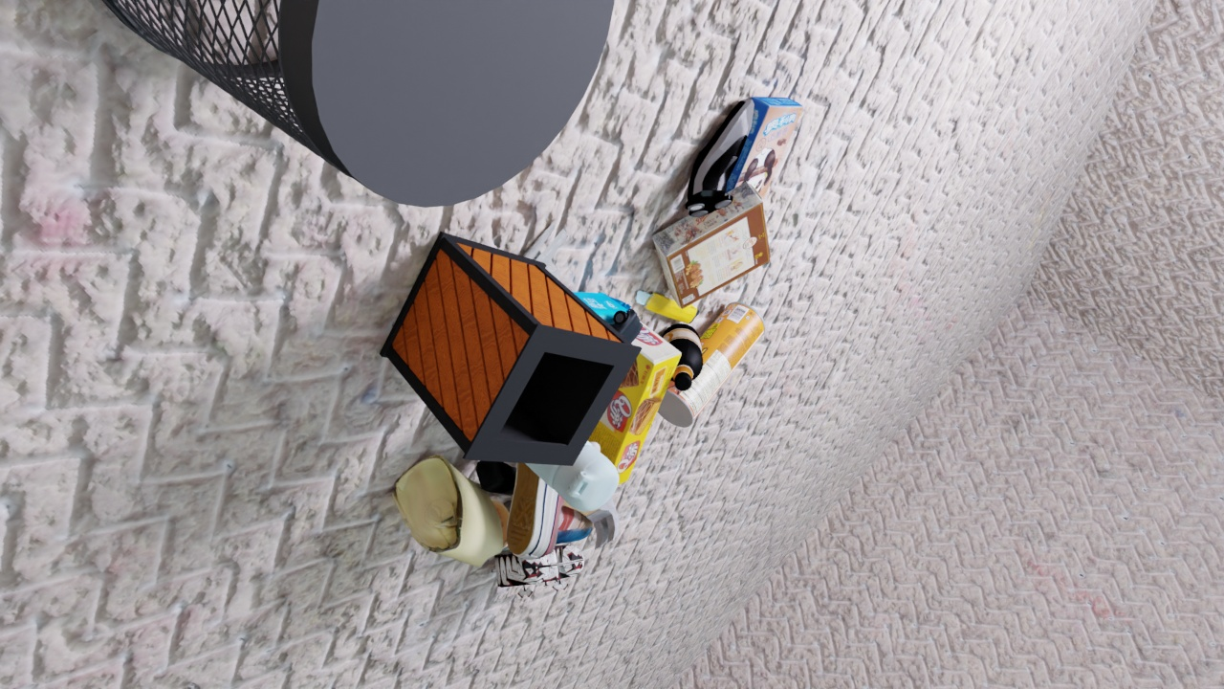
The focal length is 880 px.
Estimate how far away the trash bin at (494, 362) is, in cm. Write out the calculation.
Opposite edges: (403, 306), (603, 414)
Real size across the line of sight ~ 22.0 cm
Apparent size = sqrt((603 - 403)**2 + (414 - 306)**2) = 227 px
Depth = focal length * real size / apparent size = 880 * 22.0 / 227 = 85.3 cm
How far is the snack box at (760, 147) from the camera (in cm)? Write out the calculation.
Opposite edges: (790, 98), (762, 197)
Real size across the line of sight ~ 13.6 cm
Apparent size = sqrt((790 - 762)**2 + (197 - 98)**2) = 103 px
Depth = focal length * real size / apparent size = 880 * 13.6 / 103 = 116.2 cm
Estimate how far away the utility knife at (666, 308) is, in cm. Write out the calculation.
Opposite edges: (635, 296), (695, 316)
Real size across the line of sight ~ 9.0 cm
Apparent size = sqrt((695 - 635)**2 + (316 - 296)**2) = 63 px
Depth = focal length * real size / apparent size = 880 * 9.0 / 63 = 125.7 cm
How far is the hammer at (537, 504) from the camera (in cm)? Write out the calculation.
Opposite edges: (475, 472), (615, 532)
Real size across the line of sight ~ 21.1 cm
Apparent size = sqrt((615 - 475)**2 + (532 - 472)**2) = 152 px
Depth = focal length * real size / apparent size = 880 * 21.1 / 152 = 122.2 cm
